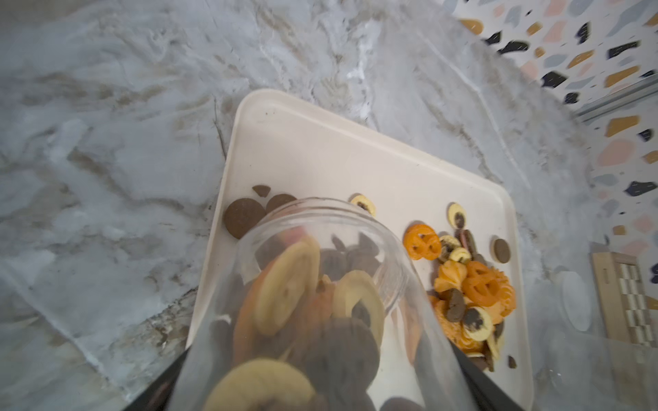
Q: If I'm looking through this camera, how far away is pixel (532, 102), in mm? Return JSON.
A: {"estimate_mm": 459}
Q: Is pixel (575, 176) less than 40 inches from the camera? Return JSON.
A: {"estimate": true}
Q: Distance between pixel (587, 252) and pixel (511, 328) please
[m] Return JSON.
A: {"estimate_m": 0.321}
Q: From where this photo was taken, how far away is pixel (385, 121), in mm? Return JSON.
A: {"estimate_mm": 272}
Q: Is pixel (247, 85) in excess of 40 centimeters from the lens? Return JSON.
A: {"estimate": false}
